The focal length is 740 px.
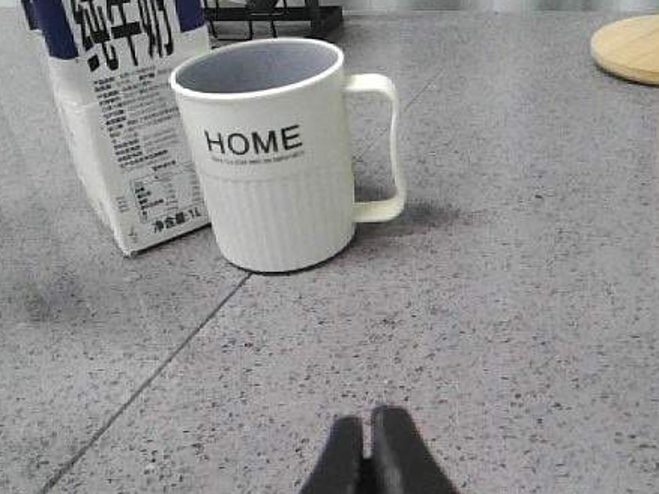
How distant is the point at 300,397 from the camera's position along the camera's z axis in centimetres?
29.9

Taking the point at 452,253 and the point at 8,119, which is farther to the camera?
the point at 8,119

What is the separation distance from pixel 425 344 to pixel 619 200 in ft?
0.512

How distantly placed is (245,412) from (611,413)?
14.1cm

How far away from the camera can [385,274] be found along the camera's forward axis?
366 mm

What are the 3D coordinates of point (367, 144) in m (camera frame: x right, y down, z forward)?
(0.025, -0.069, 0.498)

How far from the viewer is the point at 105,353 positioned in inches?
13.40

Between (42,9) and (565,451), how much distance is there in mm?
290

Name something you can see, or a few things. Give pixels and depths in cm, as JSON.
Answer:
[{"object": "cup", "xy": [275, 153], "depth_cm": 34.0}]

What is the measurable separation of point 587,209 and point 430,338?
0.134 m

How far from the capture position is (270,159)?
34.1 cm

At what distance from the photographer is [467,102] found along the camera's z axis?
0.537m

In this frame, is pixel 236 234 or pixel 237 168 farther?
pixel 236 234

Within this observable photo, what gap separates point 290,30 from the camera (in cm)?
72.9

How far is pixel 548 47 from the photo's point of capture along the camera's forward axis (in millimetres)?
615

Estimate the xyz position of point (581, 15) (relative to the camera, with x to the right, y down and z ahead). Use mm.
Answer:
(230, -210, 675)

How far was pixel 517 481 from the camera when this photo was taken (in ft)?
0.825

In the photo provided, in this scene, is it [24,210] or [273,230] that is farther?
[24,210]
